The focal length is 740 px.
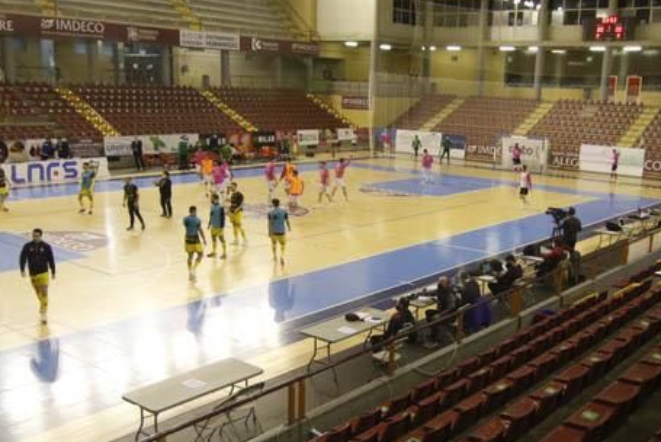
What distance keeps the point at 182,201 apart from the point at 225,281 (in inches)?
417

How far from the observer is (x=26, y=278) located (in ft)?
51.6

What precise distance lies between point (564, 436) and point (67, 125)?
3149 cm

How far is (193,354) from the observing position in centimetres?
1151

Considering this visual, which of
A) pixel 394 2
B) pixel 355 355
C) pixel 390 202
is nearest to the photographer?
pixel 355 355

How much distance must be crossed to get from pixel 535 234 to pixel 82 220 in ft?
43.0

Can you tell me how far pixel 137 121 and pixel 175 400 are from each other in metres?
30.0

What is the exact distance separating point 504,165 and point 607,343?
102 feet

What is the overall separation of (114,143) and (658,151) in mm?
25456

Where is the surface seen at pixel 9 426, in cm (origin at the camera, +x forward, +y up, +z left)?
(925, -250, 384)

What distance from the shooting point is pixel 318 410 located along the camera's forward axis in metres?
8.78

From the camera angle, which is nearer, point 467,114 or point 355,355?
point 355,355

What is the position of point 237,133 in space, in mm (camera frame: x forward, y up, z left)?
(38942, 4447, 4629)

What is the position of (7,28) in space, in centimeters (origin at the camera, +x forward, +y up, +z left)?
(3319, 803, 1342)

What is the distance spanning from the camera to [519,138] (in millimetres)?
37952

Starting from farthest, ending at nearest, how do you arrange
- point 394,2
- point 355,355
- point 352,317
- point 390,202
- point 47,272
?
point 394,2
point 390,202
point 47,272
point 352,317
point 355,355

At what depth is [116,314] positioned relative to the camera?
13493mm

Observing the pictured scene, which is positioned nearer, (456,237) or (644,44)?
(456,237)

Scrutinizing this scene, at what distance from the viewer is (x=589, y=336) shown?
9029 millimetres

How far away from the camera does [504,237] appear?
20.5m

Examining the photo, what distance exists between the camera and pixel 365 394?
9.33 meters

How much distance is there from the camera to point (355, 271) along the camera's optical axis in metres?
16.8

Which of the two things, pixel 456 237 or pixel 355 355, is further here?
pixel 456 237
